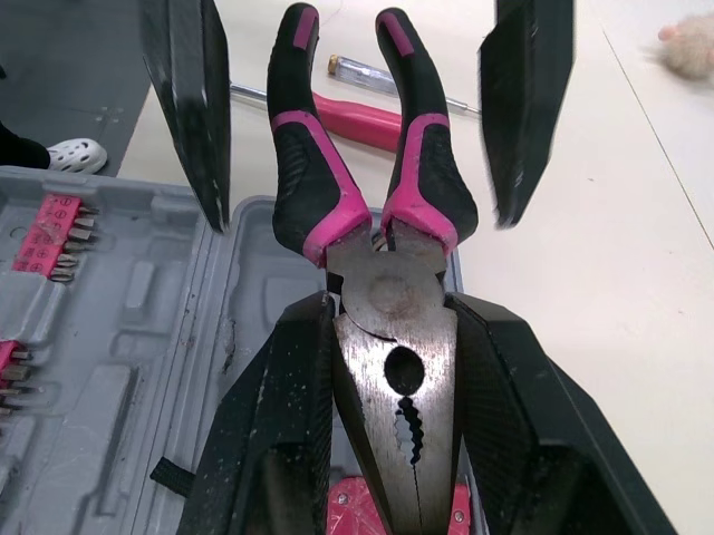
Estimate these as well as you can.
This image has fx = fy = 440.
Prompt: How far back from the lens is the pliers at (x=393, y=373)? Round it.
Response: 8 cm.

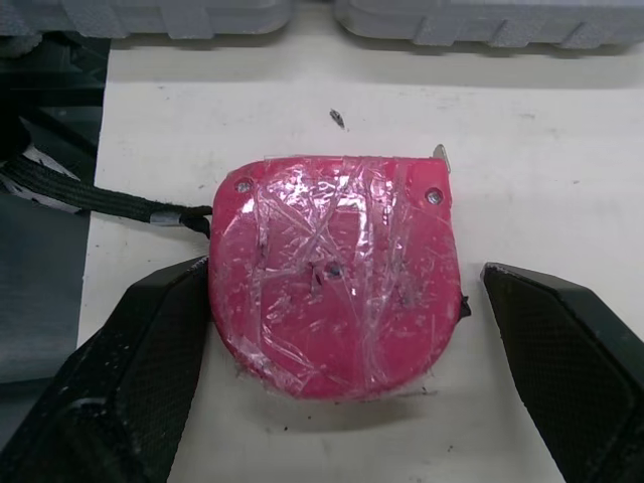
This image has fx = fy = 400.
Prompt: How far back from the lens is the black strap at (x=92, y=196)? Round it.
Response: 10 cm.

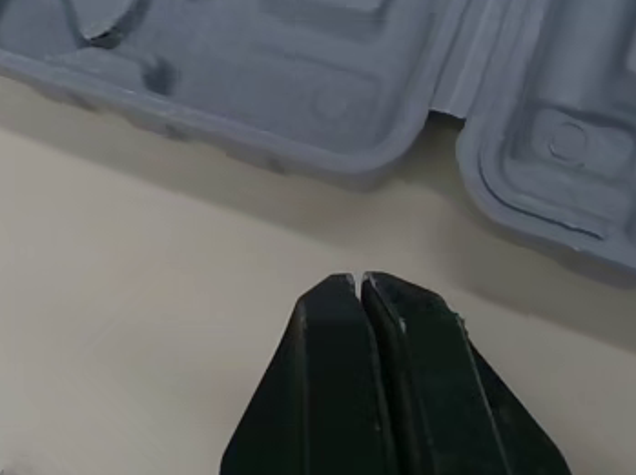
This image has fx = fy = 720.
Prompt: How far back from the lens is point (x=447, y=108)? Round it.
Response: 14 cm.

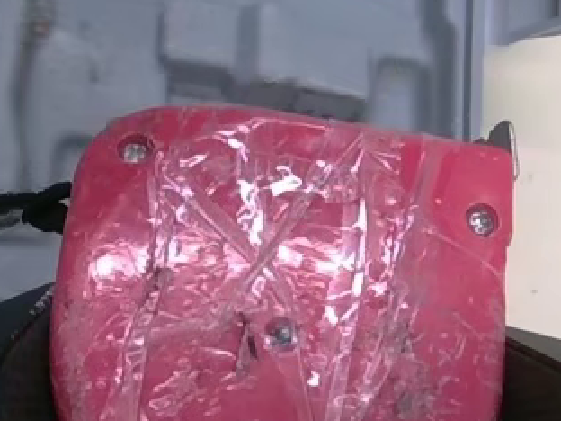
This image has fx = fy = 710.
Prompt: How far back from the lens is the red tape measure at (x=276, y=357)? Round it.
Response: 8 cm.

